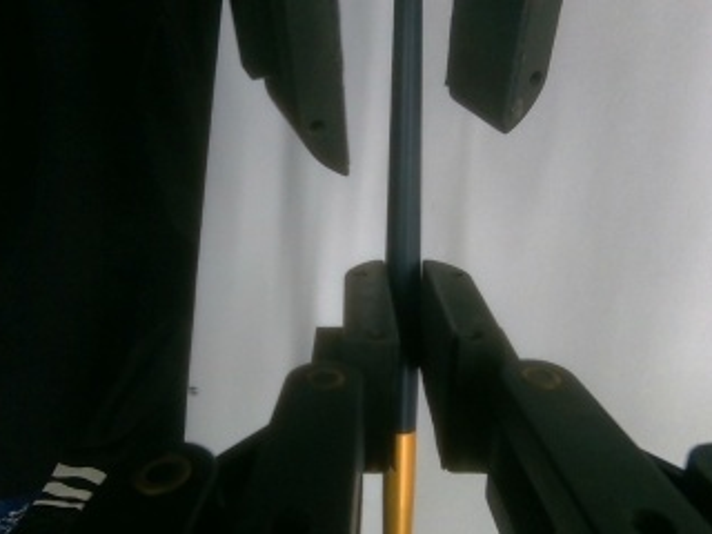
1. For the log: distance between the point at (x=112, y=370) and the point at (x=374, y=23) (mm)? Just the number.
158
2. For this image, determine the depth of the point at (x=167, y=34). I need it in mm. Just the number.
163
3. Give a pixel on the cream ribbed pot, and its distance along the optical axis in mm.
Not in view
